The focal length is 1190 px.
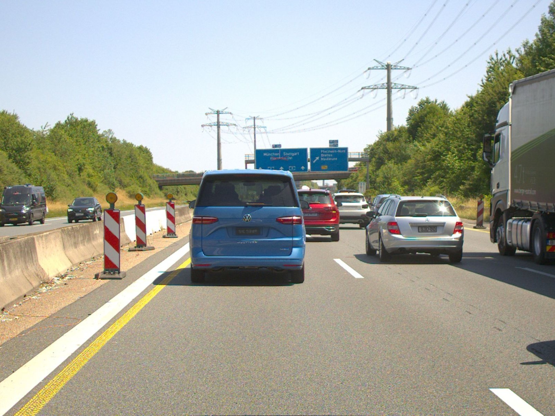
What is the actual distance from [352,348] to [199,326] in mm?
2584

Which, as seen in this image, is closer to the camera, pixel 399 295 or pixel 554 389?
pixel 554 389

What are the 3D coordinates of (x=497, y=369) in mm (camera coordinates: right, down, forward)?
(1894, 1377, 10237)

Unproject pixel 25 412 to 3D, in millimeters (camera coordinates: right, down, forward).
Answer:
(-1729, 1397, 8153)

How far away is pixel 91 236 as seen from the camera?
26237 millimetres

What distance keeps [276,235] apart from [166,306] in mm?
3702

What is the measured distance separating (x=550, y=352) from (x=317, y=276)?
9.99m

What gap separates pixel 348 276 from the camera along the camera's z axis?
69.5ft

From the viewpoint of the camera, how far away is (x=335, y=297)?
17001mm

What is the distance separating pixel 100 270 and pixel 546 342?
12200mm

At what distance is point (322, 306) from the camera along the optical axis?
619 inches

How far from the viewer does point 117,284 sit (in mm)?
19086

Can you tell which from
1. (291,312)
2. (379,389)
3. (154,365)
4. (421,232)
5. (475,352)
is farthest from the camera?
(421,232)

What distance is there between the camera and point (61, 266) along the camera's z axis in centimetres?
2075

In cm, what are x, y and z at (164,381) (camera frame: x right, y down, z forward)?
(-90, 138, 951)

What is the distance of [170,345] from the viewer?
11.7m

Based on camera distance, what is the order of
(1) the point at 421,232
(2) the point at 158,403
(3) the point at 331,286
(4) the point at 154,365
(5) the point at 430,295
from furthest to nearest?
(1) the point at 421,232, (3) the point at 331,286, (5) the point at 430,295, (4) the point at 154,365, (2) the point at 158,403

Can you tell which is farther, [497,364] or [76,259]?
[76,259]

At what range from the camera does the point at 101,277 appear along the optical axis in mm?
20807

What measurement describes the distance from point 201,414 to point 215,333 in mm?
4663

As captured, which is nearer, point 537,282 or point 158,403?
point 158,403

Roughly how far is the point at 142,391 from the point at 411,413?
210 centimetres

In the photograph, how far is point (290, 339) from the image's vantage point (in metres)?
12.2
